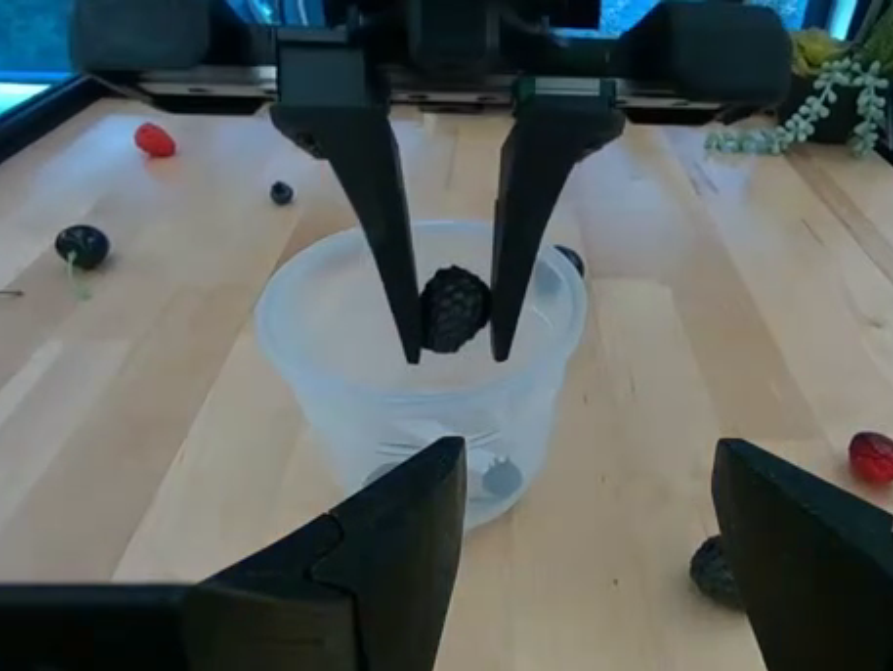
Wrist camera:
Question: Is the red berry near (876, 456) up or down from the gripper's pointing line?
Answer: down

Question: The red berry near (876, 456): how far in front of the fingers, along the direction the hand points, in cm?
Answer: 13.3 centimetres

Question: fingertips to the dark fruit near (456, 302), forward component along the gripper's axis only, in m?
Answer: 0.086 metres

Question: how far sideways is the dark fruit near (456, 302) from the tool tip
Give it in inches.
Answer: left: 1.4 inches

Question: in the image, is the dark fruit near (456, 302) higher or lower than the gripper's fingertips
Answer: higher

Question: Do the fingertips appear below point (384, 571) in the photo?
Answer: no

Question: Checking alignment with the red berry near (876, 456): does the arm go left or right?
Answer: right

